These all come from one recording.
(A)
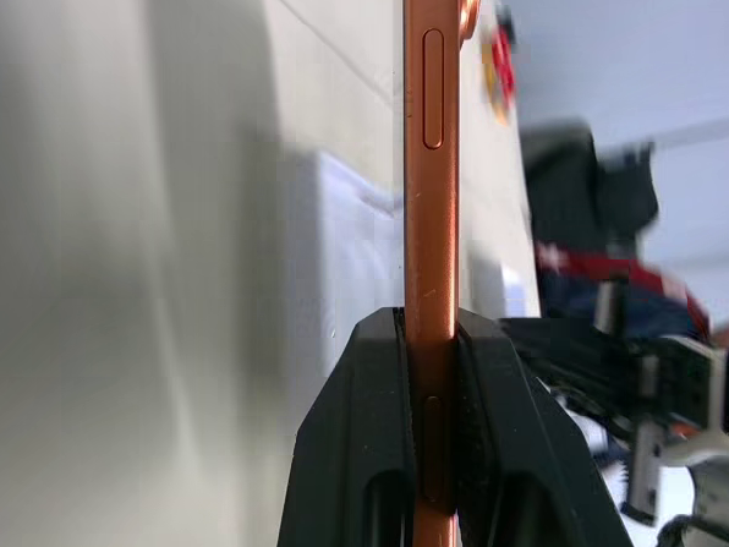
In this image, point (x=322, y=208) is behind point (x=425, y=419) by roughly 6.0 inches.
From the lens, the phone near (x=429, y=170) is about 3.2 inches away.
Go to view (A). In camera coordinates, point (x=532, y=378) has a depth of 2.7 inches.
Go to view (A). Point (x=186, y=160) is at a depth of 6.4 inches.
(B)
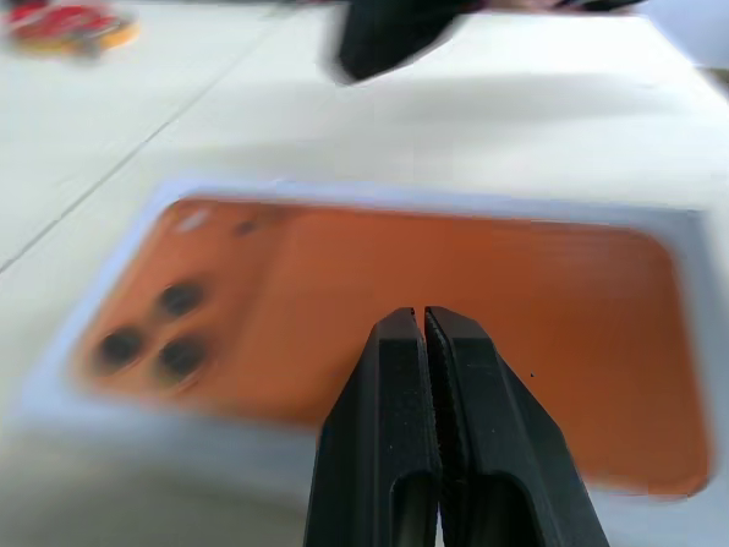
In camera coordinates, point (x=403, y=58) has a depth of 5.5 inches.
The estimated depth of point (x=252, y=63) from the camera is 16.3 inches.
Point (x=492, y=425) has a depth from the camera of 2.4 inches.
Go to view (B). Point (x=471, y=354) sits 2.9 inches from the camera.
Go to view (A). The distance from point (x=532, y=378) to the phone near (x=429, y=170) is 1.5 inches.
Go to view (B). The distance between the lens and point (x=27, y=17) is 18.4 inches.
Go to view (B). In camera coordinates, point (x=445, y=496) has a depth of 2.5 inches.
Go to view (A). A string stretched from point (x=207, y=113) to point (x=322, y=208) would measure 2.8 inches.
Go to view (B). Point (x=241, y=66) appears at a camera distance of 16.0 inches.
